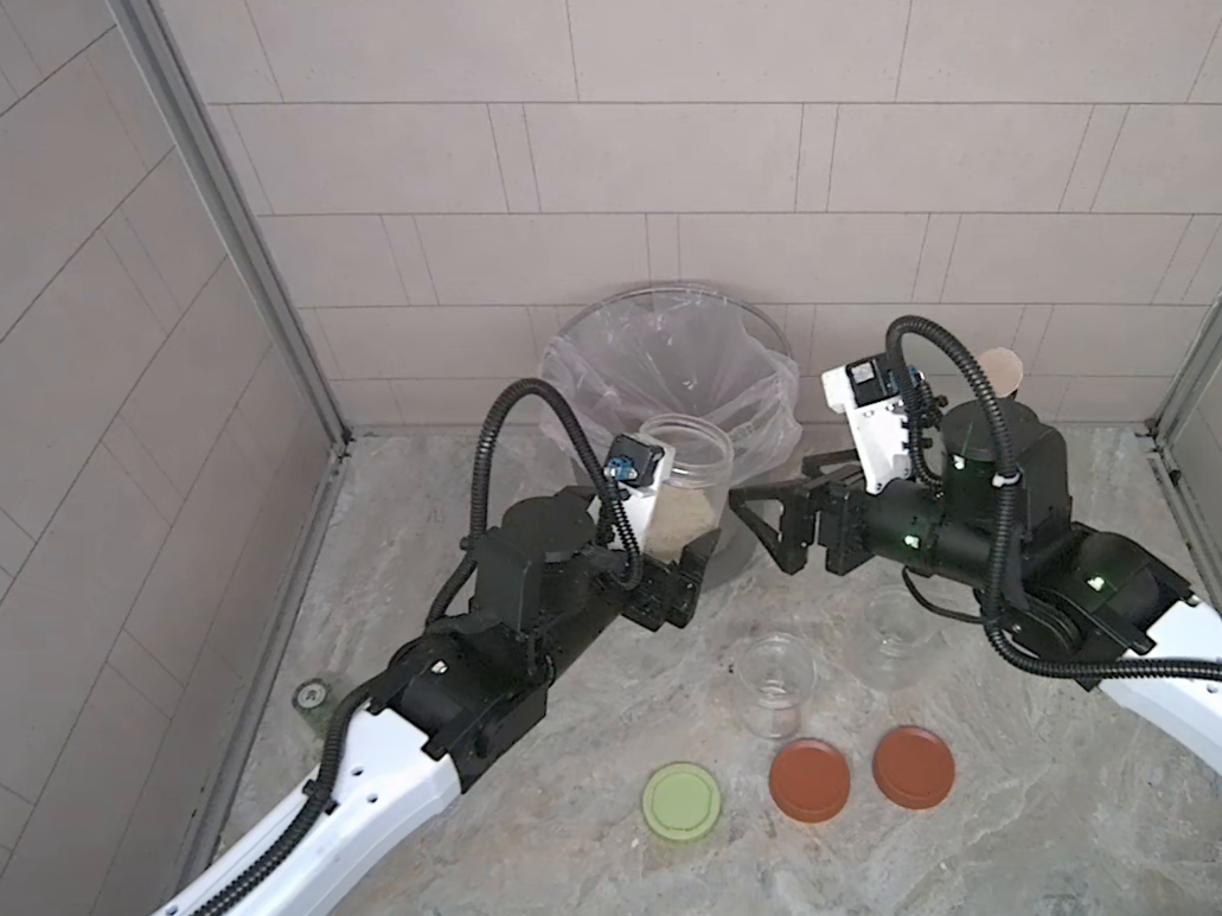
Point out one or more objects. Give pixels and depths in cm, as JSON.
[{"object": "red lidded rice jar", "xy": [776, 677], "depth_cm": 97.8}, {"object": "green jar lid", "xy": [679, 801], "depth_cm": 87.8}]
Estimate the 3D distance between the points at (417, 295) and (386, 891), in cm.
68.6
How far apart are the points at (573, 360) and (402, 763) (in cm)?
55.6
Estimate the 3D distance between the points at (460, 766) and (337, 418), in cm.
86.1
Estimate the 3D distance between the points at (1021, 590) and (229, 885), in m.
0.445
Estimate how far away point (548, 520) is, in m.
0.534
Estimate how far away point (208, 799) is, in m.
0.928
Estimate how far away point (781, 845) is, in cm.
86.3
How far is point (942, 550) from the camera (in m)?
0.566
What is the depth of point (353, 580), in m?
1.056
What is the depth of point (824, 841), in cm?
86.5
